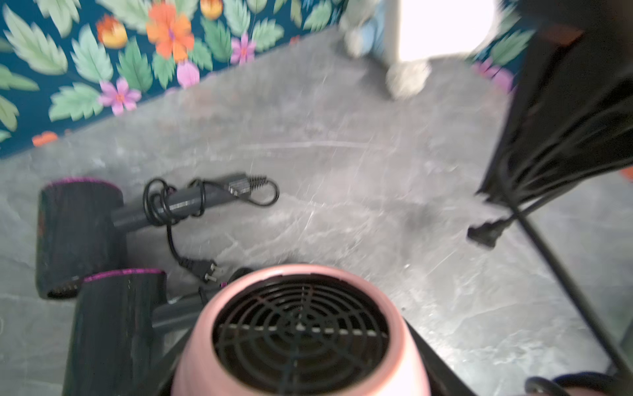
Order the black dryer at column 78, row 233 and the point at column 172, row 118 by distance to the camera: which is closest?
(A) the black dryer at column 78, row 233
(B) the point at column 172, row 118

A

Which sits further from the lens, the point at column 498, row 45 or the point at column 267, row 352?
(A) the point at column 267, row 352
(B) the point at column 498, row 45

B

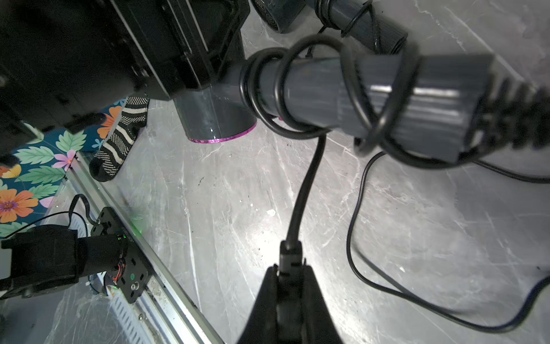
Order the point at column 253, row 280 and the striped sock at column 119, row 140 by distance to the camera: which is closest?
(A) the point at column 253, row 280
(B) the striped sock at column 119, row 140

A

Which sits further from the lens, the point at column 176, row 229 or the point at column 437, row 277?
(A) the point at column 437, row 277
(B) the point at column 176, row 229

B

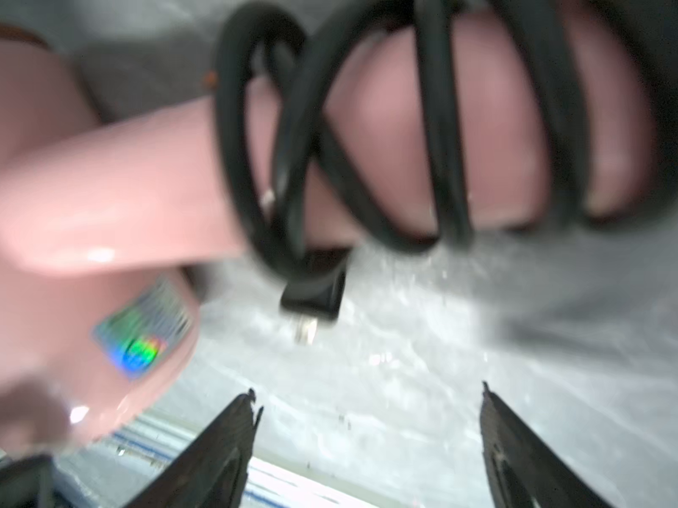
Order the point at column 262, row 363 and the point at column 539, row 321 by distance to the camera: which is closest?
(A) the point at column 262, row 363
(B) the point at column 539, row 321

B

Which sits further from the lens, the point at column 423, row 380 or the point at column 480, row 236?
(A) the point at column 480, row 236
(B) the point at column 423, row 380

B

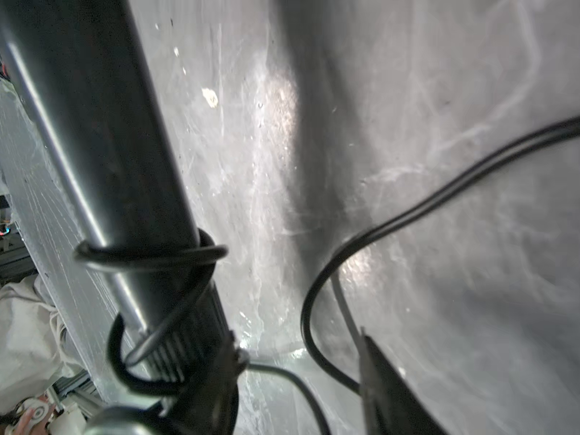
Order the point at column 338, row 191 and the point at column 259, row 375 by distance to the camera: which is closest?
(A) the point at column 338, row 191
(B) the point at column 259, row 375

A

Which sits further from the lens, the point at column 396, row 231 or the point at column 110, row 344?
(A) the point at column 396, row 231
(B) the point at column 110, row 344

A

